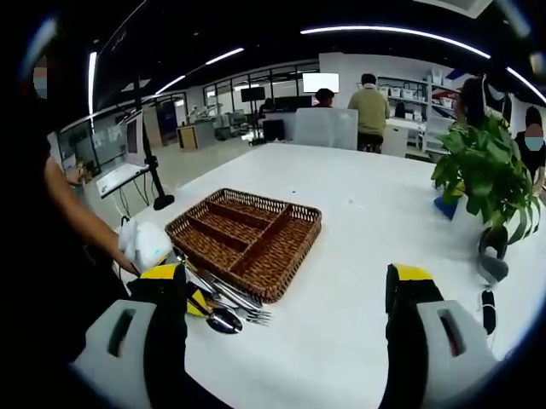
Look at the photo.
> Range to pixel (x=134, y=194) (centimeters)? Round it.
249 cm
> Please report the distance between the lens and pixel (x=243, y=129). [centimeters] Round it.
511 cm
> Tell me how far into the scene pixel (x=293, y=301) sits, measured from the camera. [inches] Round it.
11 in
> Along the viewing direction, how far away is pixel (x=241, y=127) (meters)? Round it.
5.16 m
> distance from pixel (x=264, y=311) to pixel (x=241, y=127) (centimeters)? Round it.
547 cm
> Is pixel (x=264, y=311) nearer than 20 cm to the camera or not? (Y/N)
N
